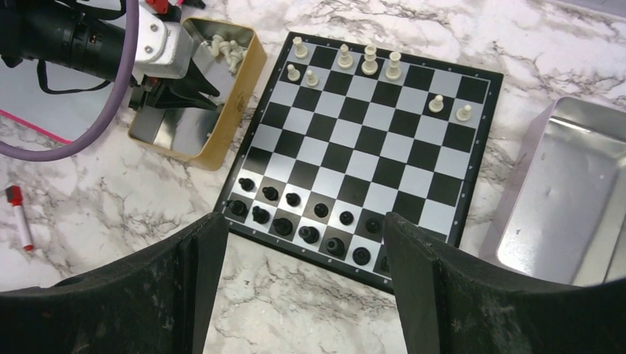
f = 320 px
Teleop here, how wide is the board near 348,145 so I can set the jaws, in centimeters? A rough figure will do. 28 cm
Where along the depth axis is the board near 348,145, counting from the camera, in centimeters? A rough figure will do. 39 cm
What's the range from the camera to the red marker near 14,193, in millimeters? 465 mm
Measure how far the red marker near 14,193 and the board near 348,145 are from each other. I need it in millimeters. 492 mm
